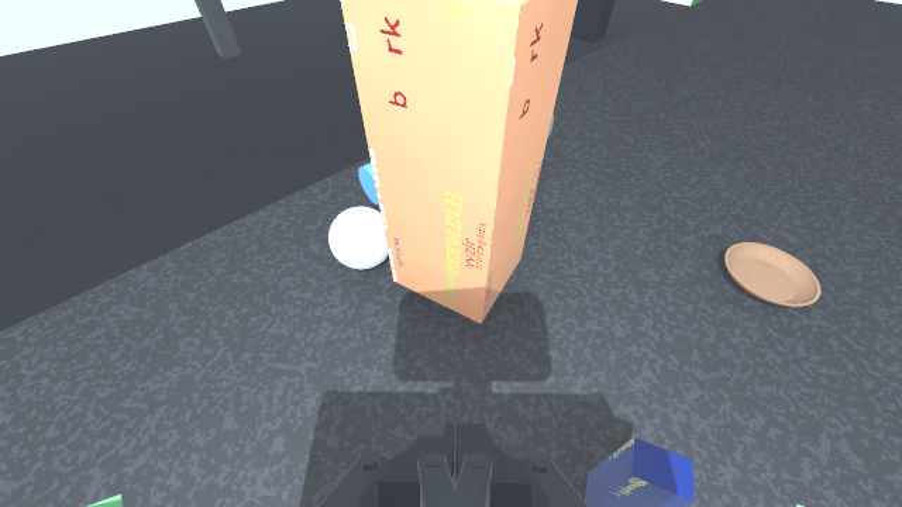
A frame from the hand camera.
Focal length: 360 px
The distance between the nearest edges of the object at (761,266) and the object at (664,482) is 6.0 inches.
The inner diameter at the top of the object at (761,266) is 2.0 inches.
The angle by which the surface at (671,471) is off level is 0 degrees.
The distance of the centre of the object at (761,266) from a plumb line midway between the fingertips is 9.7 inches.
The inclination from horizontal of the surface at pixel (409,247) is 90 degrees.
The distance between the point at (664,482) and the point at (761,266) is 8.4 inches.
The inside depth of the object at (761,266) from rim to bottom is 0.3 inches.
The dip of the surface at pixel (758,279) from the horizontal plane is 0 degrees.
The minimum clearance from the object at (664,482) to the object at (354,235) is 6.4 inches.
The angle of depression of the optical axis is 48 degrees.
